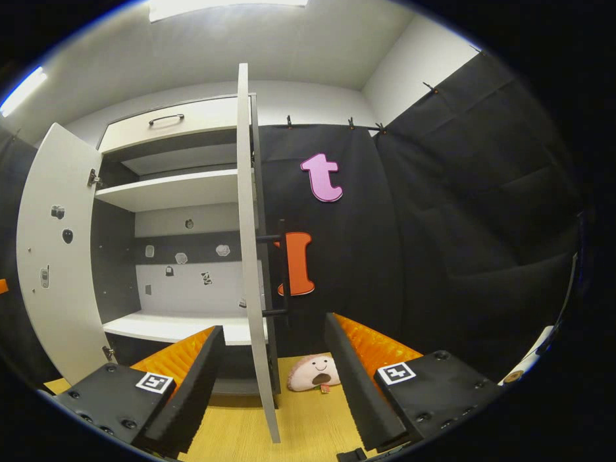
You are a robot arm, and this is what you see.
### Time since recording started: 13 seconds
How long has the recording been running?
13 seconds

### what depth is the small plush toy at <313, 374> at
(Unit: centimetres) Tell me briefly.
Depth: 62 cm.

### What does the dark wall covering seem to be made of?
It seems to be made of black fabric.

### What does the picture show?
A gripper with orange-lined fingers faces an open white cabinet beside black curtains, with a plush toy with a smiling face on the wooden surface below.

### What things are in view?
Cabinet, gripper fingers, plush toy, letter decorations, stickers, black curtains, ceiling lights

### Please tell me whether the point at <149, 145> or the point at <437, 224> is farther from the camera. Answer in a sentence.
It's the point at <437, 224>.

